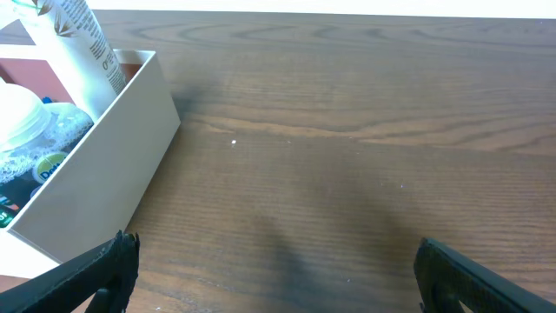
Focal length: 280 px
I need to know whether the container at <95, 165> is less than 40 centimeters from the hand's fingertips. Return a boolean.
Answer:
true
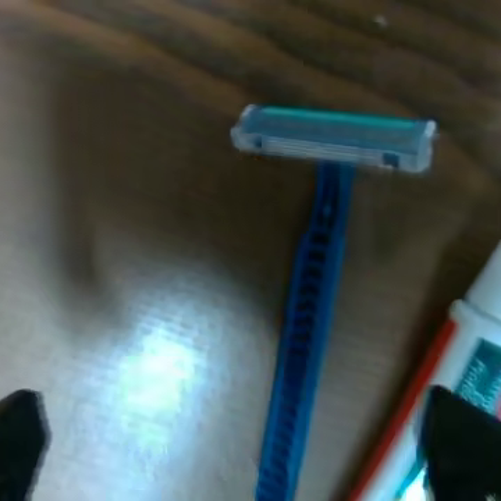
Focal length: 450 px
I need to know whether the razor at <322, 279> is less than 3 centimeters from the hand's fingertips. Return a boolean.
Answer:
false
